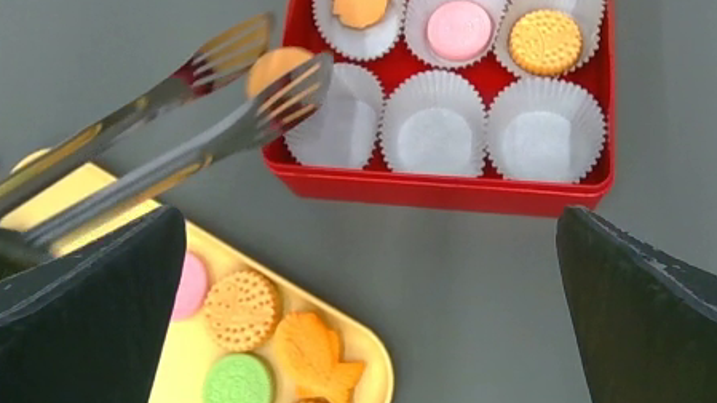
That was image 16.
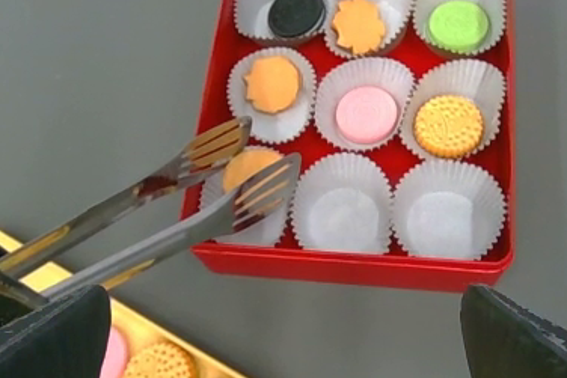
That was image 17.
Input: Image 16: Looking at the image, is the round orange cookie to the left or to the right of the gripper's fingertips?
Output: right
